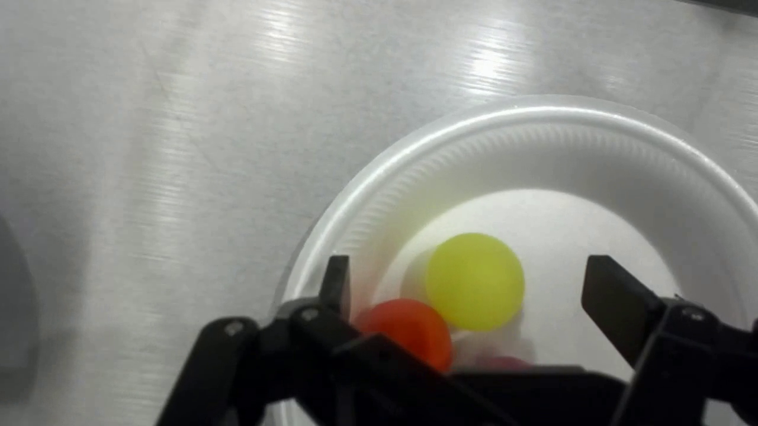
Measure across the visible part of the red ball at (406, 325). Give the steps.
Real size ≈ 3.4 cm
Opposite edges: (371, 307), (452, 348)
Size in the image = √((452 − 371)² + (348 − 307)²) = 91 px
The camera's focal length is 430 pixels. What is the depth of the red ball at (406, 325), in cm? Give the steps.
Distance = focal length × real size / size in the image = 430 × 3.4 / 91 = 16.1 cm
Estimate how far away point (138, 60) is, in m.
0.19
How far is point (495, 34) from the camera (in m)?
0.20
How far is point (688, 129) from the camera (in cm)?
20.6
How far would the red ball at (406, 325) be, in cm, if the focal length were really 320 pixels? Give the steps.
Distance = focal length × real size / size in the image = 320 × 3.4 / 91 = 12.0 cm
